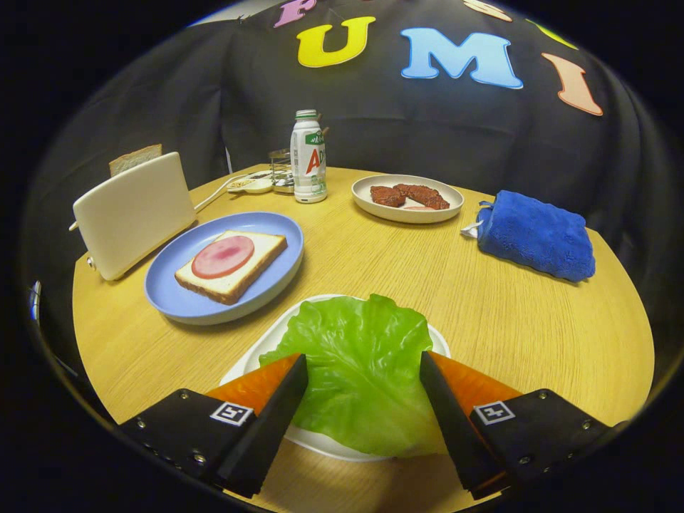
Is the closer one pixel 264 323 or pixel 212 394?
pixel 212 394

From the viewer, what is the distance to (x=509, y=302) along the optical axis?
8.15 inches

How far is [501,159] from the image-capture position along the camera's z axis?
483 mm

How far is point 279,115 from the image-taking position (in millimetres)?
724

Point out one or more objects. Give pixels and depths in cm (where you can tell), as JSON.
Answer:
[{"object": "blue plate", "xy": [187, 299], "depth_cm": 22.1}, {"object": "toaster", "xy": [130, 214]}, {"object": "lettuce leaf", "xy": [362, 370], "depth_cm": 13.3}, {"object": "bread", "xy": [258, 268], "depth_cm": 25.0}]

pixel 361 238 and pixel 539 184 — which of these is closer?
pixel 361 238

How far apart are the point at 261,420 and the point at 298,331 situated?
9.9cm

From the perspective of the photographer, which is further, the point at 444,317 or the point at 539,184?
the point at 539,184

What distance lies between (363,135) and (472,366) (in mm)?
737

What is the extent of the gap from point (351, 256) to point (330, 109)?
659 mm

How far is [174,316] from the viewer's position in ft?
0.556

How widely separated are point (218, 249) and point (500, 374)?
13.44 inches

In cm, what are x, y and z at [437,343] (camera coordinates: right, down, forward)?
(7.4, 7.8, 16.0)

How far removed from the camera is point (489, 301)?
212 millimetres

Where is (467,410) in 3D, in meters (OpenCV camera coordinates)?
(0.050, 0.074, 0.066)

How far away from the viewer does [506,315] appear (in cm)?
19.2

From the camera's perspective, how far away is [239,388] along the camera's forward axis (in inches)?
3.52

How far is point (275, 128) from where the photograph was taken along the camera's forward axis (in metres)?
0.769
